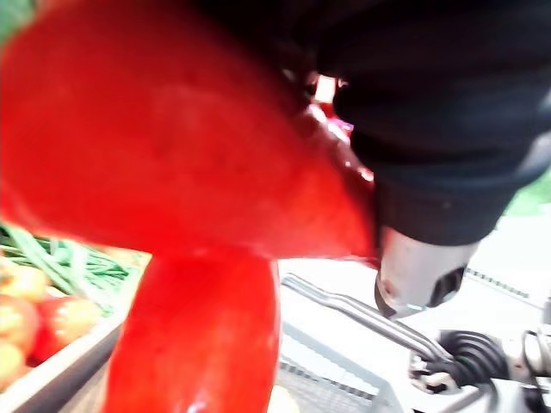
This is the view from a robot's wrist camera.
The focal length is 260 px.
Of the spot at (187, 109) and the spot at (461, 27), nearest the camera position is the spot at (461, 27).
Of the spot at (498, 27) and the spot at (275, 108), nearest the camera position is the spot at (498, 27).
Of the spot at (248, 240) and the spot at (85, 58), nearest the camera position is the spot at (85, 58).
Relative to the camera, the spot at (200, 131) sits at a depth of 6.4 centimetres.
